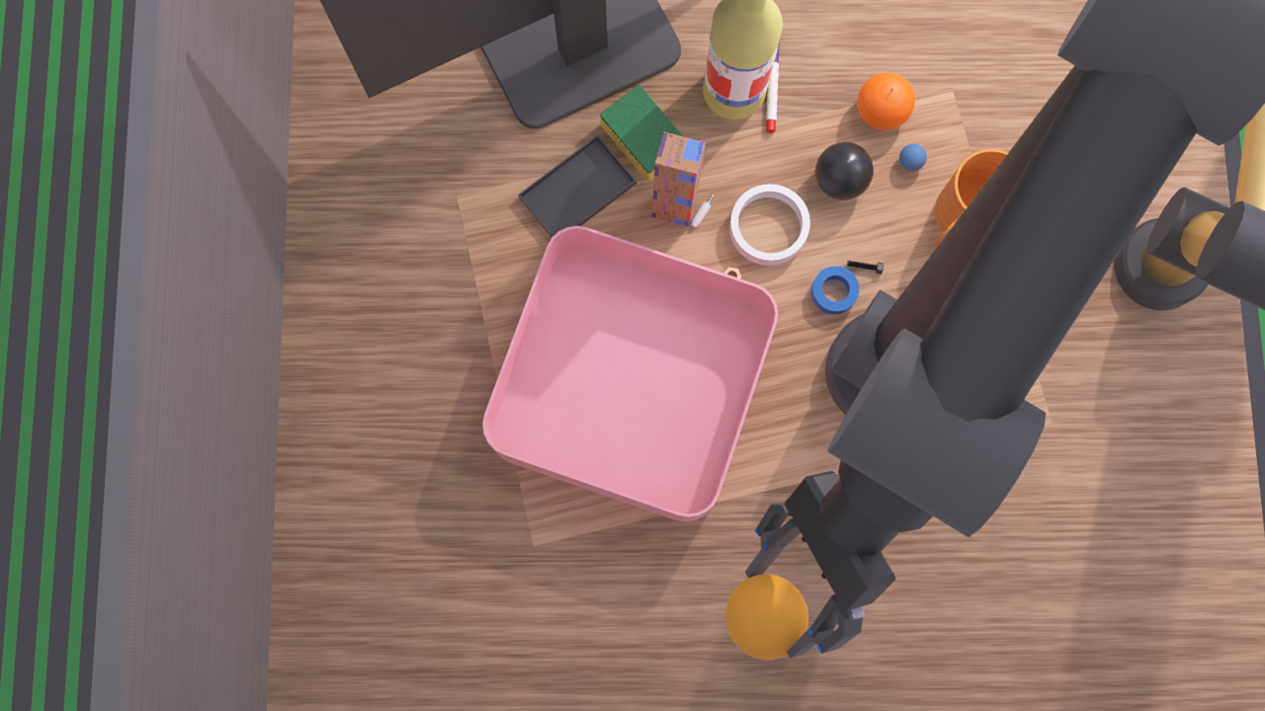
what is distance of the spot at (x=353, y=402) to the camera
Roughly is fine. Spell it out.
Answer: five feet
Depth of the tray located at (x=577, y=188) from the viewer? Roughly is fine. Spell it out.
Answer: five feet
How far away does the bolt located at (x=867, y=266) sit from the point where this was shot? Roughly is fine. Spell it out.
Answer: five feet
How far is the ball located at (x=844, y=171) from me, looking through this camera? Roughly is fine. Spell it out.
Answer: five feet
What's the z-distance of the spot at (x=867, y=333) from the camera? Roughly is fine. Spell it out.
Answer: five feet
